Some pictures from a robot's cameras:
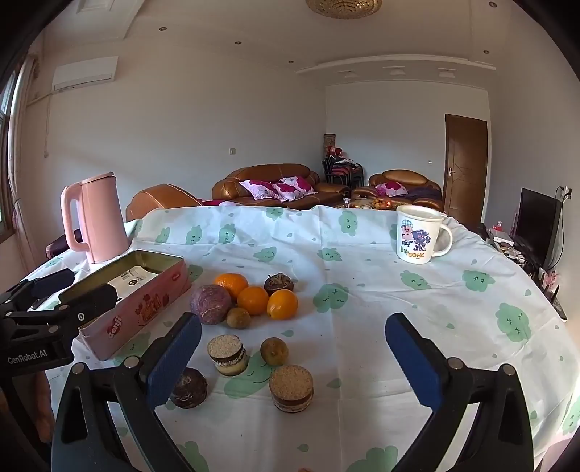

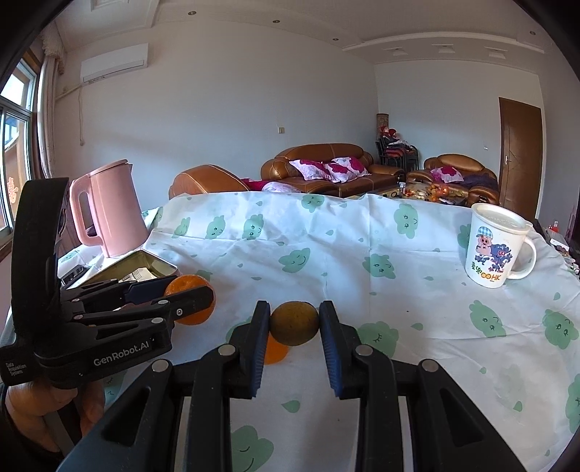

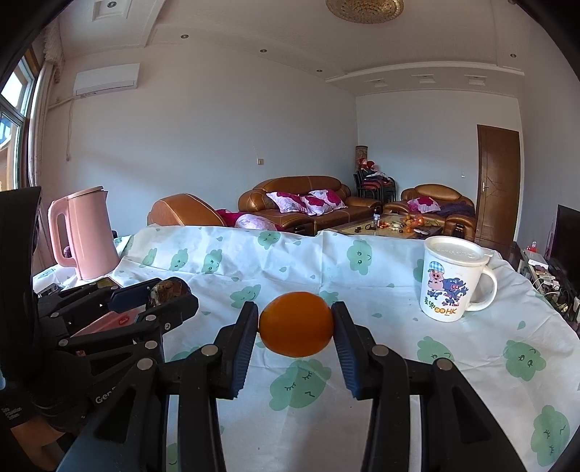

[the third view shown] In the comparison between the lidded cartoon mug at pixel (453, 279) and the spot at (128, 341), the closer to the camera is the spot at (128, 341).
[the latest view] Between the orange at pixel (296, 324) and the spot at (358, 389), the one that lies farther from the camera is the orange at pixel (296, 324).
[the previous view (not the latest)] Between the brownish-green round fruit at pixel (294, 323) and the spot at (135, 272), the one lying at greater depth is the spot at (135, 272).
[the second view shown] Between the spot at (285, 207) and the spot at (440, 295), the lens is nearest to the spot at (440, 295).
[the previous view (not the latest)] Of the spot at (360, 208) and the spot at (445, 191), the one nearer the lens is the spot at (360, 208).
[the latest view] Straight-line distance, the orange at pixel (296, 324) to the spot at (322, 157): 399.1 centimeters.
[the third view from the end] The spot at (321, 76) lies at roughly 353.5 centimeters from the camera.
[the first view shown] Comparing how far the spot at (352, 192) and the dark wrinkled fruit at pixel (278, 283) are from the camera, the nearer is the dark wrinkled fruit at pixel (278, 283).
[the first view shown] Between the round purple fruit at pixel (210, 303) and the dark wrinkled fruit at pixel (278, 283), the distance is 10.3 centimeters.
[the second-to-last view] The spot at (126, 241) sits 41.9 centimeters from the camera.
